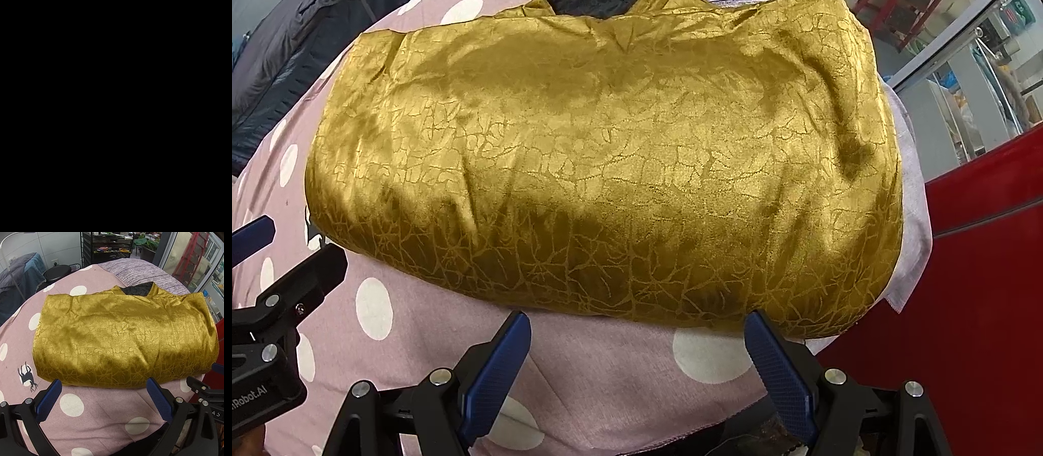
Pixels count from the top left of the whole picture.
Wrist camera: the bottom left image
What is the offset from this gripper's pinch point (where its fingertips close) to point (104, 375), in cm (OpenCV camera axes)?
(-0.5, 1.8, 5.9)

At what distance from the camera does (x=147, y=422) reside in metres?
0.206

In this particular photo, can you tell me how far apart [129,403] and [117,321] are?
19.2cm

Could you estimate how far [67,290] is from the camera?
350 millimetres

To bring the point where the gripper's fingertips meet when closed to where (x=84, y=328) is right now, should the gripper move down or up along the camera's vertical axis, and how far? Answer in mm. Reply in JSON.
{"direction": "up", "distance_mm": 71}

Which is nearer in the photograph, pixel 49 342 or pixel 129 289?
pixel 49 342

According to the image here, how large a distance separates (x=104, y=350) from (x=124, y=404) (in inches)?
5.76

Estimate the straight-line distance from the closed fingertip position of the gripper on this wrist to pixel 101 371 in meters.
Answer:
0.059

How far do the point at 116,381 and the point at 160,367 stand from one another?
0.292 feet

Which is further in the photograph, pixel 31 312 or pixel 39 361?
pixel 31 312

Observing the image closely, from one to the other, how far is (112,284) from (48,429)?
0.521 metres

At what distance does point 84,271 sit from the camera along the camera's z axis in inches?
15.15

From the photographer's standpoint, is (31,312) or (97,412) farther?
(31,312)

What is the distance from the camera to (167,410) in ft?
0.203

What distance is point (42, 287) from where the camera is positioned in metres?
0.725

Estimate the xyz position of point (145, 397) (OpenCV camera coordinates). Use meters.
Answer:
(0.086, 0.133, 0.231)

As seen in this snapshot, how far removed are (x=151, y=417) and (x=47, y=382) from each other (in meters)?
0.298

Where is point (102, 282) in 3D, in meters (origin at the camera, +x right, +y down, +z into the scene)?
(-0.032, -0.232, 0.345)

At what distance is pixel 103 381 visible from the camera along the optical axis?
19.3 centimetres

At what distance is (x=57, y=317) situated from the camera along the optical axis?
21.5 centimetres

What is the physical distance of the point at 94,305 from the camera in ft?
0.752

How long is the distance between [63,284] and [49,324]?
271mm

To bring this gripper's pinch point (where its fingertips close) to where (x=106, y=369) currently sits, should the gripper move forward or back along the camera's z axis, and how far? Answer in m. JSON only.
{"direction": "forward", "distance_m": 0.057}

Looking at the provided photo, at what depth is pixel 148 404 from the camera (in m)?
0.221

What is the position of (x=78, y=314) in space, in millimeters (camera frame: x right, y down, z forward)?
(-73, -66, 222)
